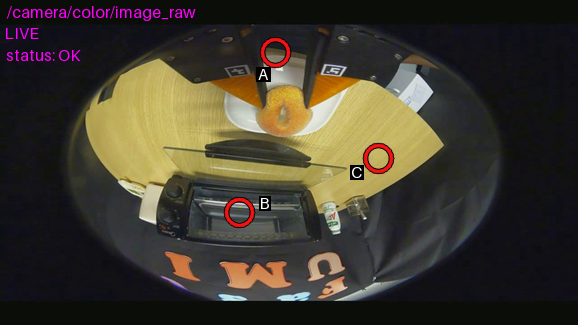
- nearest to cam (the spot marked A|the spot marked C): the spot marked A
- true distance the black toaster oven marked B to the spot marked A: 16 in
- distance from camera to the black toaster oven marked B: 14 in
